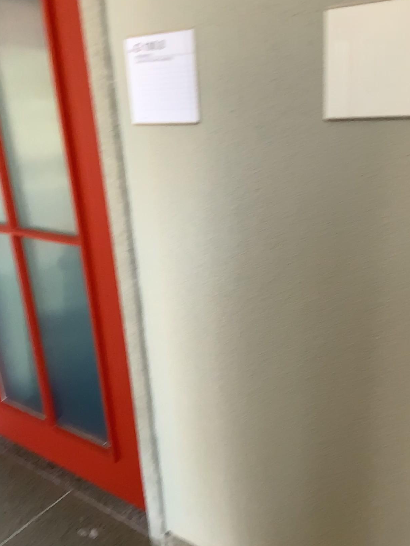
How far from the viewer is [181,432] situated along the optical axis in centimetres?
171

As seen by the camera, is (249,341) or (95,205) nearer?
(249,341)

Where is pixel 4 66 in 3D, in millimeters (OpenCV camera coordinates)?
(-1079, -1115, 2893)

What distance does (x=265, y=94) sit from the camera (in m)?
1.18

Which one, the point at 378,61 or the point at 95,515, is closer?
the point at 378,61

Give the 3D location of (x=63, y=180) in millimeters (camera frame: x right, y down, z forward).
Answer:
(-860, -564, 3250)

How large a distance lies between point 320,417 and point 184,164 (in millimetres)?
729

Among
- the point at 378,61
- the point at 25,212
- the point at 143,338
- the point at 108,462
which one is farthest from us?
the point at 25,212

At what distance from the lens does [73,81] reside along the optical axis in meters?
1.57

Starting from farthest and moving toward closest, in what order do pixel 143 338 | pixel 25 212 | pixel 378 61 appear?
1. pixel 25 212
2. pixel 143 338
3. pixel 378 61

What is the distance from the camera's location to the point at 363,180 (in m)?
1.12

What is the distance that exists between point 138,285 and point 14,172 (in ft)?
4.66

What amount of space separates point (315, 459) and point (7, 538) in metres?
1.33

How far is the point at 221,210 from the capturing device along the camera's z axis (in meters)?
1.35

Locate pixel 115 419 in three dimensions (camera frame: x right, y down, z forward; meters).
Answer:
(-0.33, 0.54, 1.97)

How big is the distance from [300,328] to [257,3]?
0.74m

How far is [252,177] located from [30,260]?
1.13 meters

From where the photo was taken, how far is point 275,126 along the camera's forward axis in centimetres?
119

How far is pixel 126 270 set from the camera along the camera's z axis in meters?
1.59

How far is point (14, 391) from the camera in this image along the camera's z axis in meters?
2.83

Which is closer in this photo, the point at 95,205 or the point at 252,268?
the point at 252,268

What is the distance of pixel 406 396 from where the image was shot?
1.22 m

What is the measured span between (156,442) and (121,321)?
450mm
